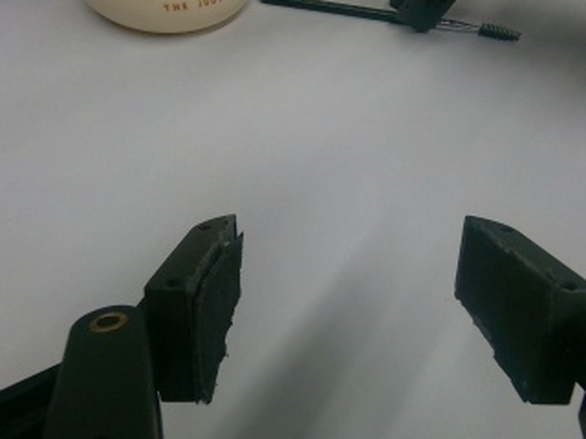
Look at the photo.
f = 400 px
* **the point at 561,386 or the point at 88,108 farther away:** the point at 88,108
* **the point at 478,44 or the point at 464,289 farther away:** the point at 478,44
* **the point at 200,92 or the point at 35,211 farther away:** the point at 200,92
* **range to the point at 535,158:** 0.197 meters
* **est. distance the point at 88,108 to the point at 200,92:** 0.052 meters
